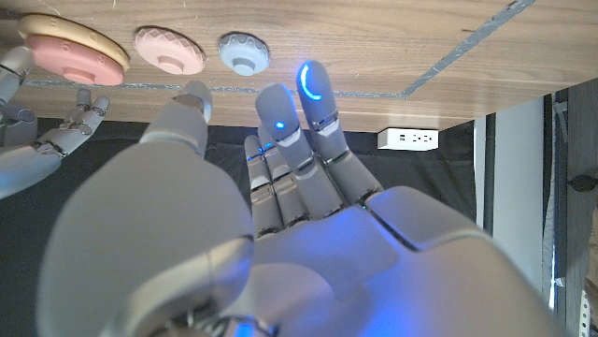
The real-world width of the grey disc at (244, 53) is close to 5.8 centimeters.
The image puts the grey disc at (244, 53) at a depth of 23.8 centimeters.
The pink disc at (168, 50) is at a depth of 23.7 centimeters.
